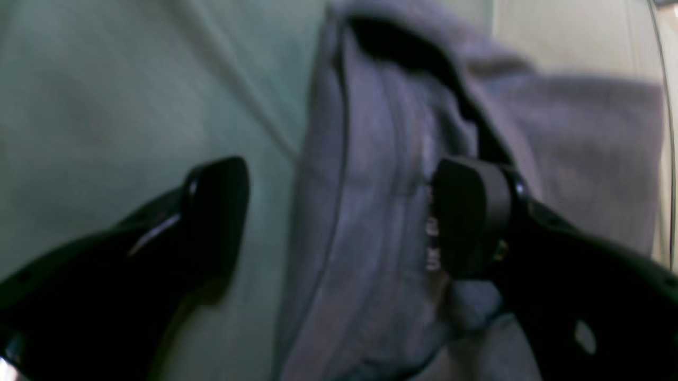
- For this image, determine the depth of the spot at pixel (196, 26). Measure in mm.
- Looks like 111 millimeters.
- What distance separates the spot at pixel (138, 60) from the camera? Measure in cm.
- The depth is 10.2 centimeters.
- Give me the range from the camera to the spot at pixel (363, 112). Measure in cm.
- 10.9 centimeters, roughly.
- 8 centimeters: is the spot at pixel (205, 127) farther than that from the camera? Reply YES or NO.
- YES
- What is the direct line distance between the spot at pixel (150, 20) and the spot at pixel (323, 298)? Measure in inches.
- Around 4.6 inches, point to point.
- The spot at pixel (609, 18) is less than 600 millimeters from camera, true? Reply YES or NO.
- YES
